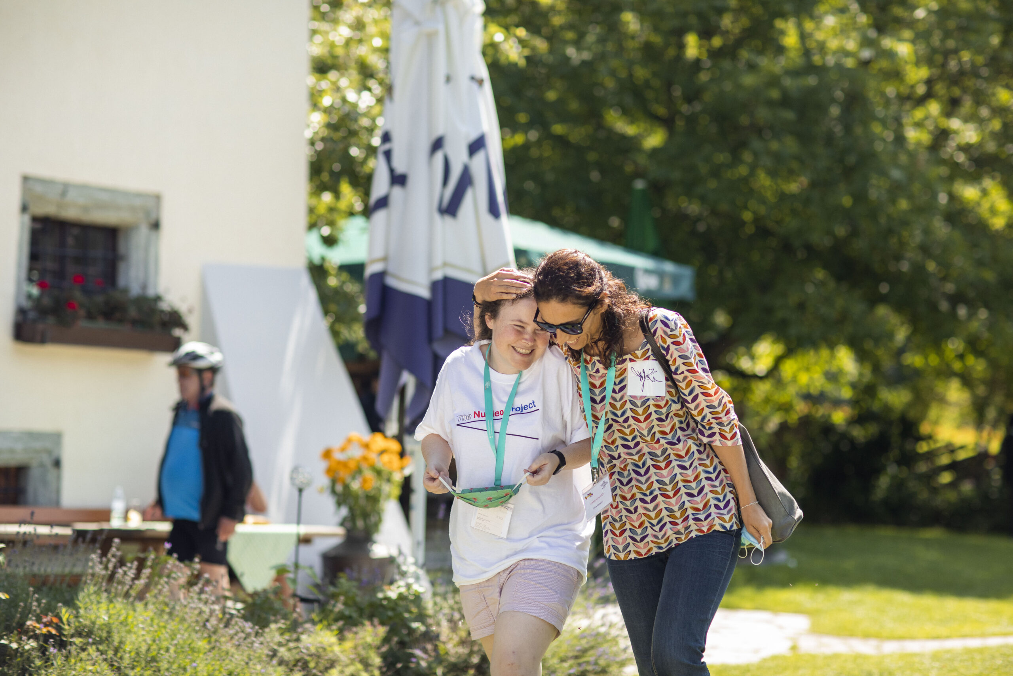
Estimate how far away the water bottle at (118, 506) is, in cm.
1129.7
